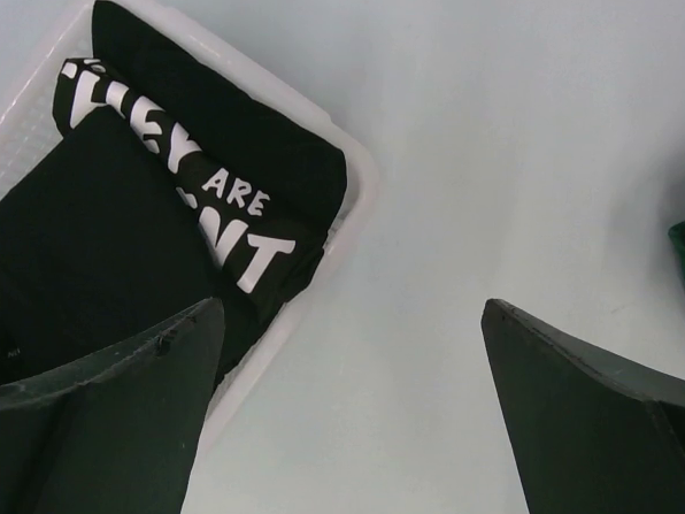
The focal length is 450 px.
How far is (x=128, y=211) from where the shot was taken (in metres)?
0.32

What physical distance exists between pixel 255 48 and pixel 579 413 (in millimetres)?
425

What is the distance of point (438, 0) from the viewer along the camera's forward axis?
1.353 ft

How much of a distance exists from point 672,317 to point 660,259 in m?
0.05

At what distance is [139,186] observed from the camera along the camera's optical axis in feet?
1.04

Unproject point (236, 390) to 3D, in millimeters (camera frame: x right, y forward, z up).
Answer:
(-73, 313, -92)

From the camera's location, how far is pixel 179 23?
0.33m

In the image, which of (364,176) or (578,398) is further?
(364,176)

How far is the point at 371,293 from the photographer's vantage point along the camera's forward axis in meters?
0.41

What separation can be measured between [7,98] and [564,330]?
0.48 meters

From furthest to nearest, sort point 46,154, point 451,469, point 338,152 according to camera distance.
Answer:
point 451,469
point 46,154
point 338,152

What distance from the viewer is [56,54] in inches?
13.12

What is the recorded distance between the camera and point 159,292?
31.8 centimetres

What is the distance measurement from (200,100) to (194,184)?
0.195 feet

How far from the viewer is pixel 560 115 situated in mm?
402

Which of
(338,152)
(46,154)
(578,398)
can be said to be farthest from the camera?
(46,154)

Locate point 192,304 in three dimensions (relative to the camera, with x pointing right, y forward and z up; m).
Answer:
(-0.103, 0.312, -0.032)

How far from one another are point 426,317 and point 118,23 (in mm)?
337

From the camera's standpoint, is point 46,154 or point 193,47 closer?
point 193,47

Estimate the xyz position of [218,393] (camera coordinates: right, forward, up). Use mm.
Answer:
(-92, 335, -102)

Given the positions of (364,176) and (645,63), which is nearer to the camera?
(364,176)

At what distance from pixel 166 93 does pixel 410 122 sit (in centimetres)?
20.9

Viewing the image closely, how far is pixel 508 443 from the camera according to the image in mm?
400
